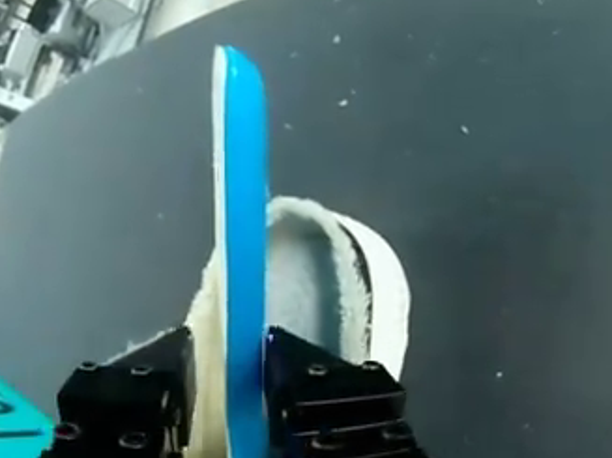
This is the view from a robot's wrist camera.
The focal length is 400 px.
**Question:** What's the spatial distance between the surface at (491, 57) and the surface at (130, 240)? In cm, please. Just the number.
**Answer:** 25.4

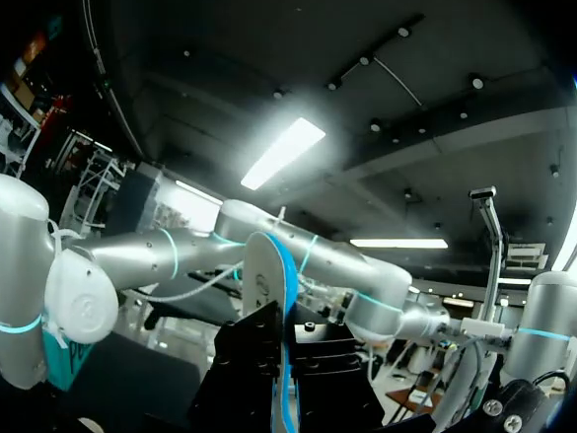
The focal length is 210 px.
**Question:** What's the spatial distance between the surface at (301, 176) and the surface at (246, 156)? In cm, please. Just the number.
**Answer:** 107.4

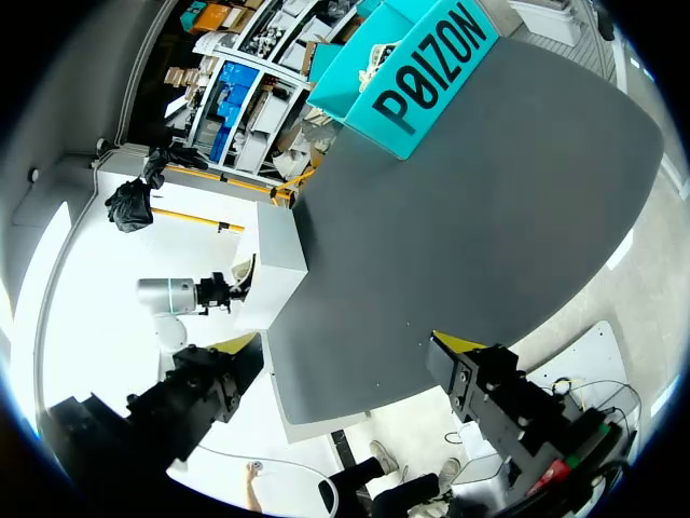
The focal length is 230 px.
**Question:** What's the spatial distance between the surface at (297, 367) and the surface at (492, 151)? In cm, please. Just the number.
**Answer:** 70.2

